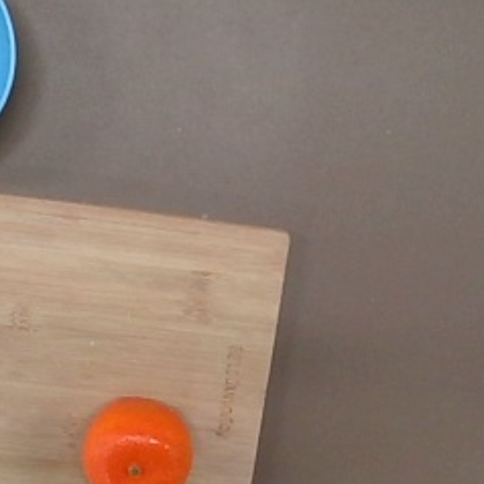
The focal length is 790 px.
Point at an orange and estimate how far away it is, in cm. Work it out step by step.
Location: (137, 440)
Edges: (84, 452), (192, 452)
Span in pixels = 192 - 84 = 108 px
Physical span ~ 7.2 cm
Distance = focal length * physical span / span in pixels = 790 * 7.2 / 108 = 52.7 cm
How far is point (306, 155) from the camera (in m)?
0.546
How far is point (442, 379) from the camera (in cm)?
58.0
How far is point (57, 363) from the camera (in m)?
0.561
